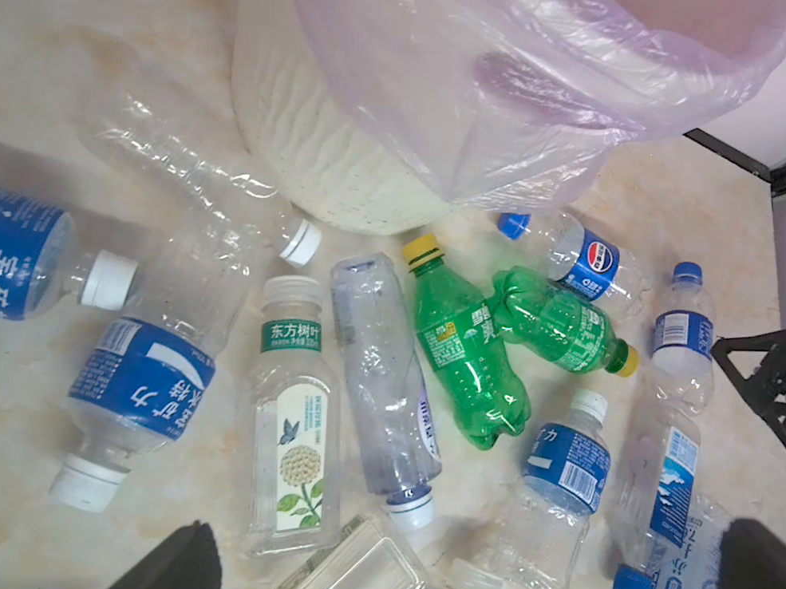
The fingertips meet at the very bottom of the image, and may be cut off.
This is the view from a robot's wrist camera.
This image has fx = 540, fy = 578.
To line the gripper up with the soda bottle at (x=452, y=316), it needs to move 0.5 cm to the left.
Along the tool axis, the soda bottle at (x=452, y=316) sits beyond the tool tip by 28.2 cm.
